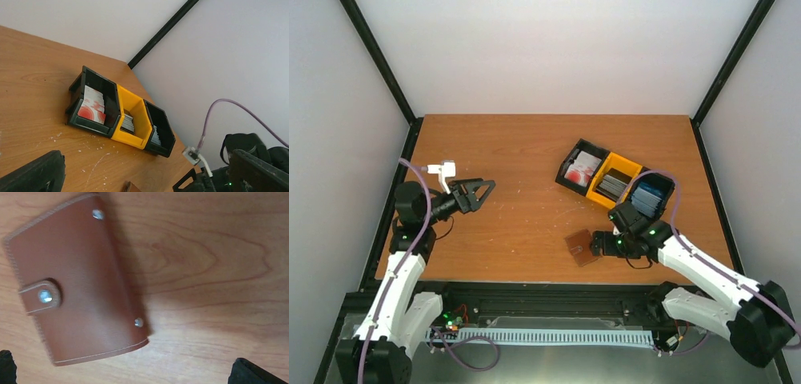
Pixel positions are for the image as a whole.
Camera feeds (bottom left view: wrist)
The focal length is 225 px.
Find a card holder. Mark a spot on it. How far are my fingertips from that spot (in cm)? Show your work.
Where the fingertips would meet: at (125, 364), depth ≈ 9.6 cm
Card holder: at (79, 278), depth ≈ 14.2 cm
Ahead = object depth − fingertip depth = 14.2 − 9.6 = 4.6 cm
Right of the fingertips ≈ -2.8 cm
Down from the fingertips ≈ -3.9 cm
Total distance = √(ahead² + right² + down²) = √(4.6² + (-2.8)² + (-3.9)²) = 6.6 cm
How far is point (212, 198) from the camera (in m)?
0.129
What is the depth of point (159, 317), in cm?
15.0
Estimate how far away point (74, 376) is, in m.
0.180
